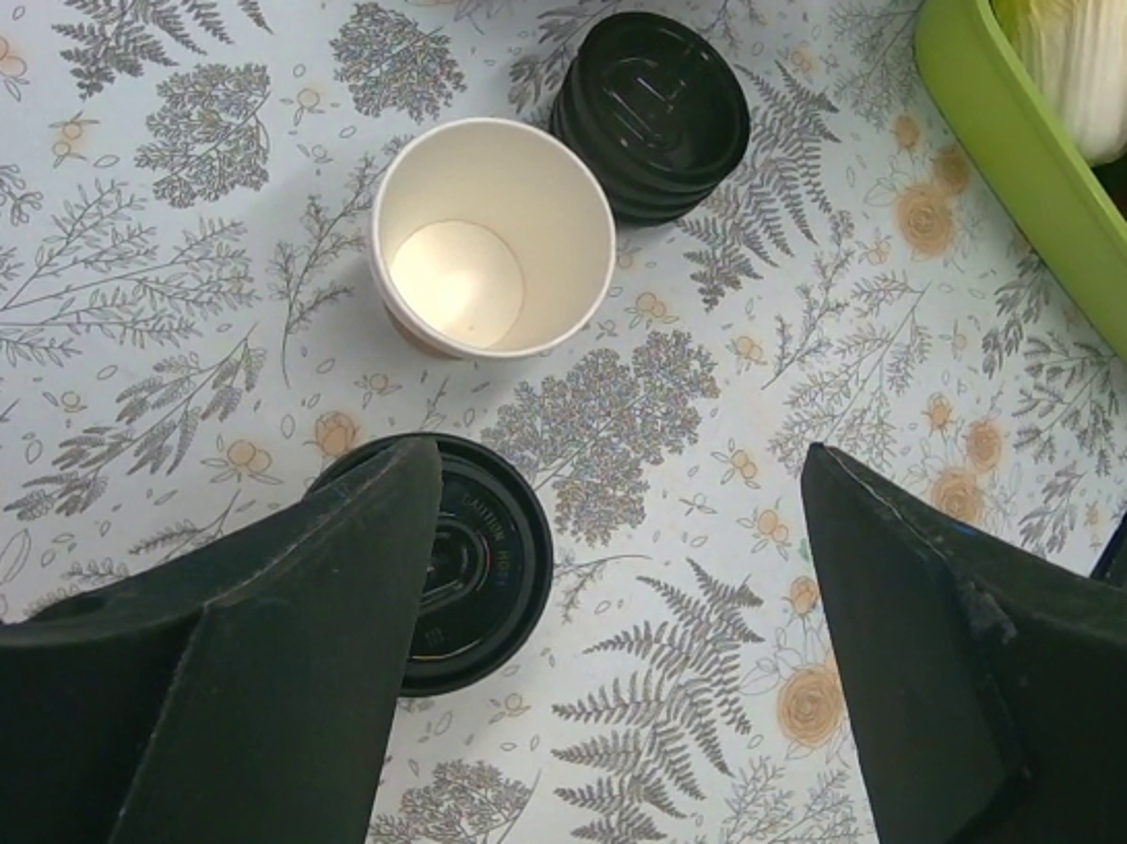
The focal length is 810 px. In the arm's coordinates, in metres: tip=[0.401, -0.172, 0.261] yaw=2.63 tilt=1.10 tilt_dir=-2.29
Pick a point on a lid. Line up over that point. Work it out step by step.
Lid: at (490, 568)
Spot straight below the gripper: (477, 486)
Gap right in the picture: about 0.005 m
Gap up in the picture: about -0.028 m
Picture right, in the arm's axes = (cos(yaw), sin(yaw)) = (cos(2.63), sin(2.63)) = (-0.872, 0.490)
Picture up, in the arm's axes = (-sin(yaw), cos(yaw)) = (-0.490, -0.872)
Move = gap right * picture right + gap up * picture up = 0.005 * (-0.872, 0.490) + (-0.028) * (-0.490, -0.872) = (0.009, 0.027) m
Target = tip + move = (0.401, -0.172) + (0.009, 0.027) = (0.410, -0.145) m
Distance to move = sqrt(0.009^2 + 0.027^2) = 0.028 m
Lined up to begin with (within 0.02 m)? 0.028 >= 0.02, so no
